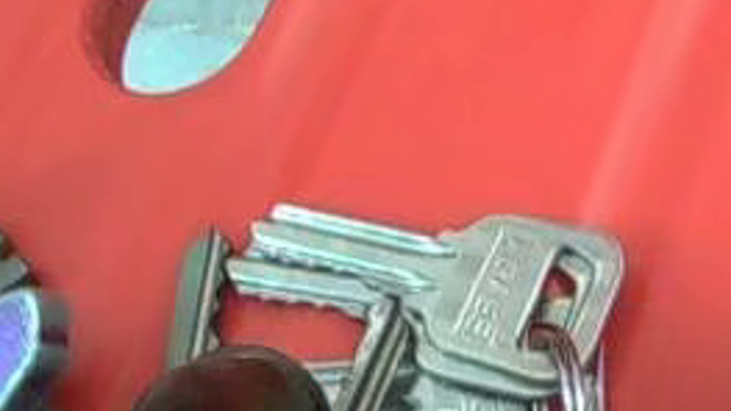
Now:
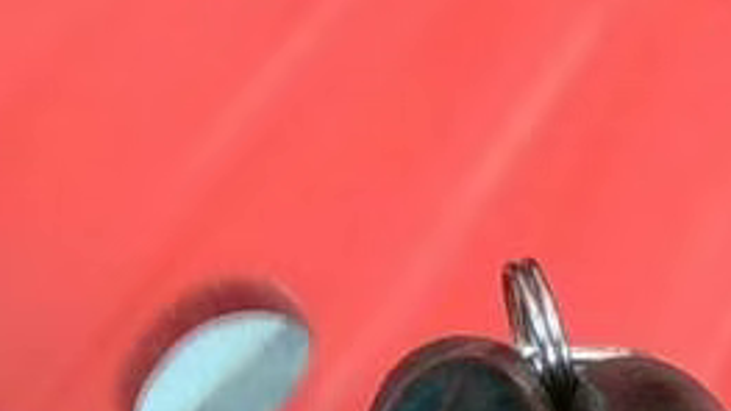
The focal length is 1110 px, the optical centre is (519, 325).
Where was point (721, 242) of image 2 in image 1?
out of view
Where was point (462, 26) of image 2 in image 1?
out of view
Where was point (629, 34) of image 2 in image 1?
out of view
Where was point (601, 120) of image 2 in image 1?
out of view
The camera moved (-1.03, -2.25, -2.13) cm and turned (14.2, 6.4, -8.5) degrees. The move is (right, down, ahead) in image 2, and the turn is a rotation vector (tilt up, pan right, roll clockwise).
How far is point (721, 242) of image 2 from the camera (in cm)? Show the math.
In image 1: out of view, so can't triangulate
Estimated depth ≈ 18.3 cm
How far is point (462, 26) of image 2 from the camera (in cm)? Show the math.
In image 1: out of view, so can't triangulate
Estimated depth ≈ 21.6 cm
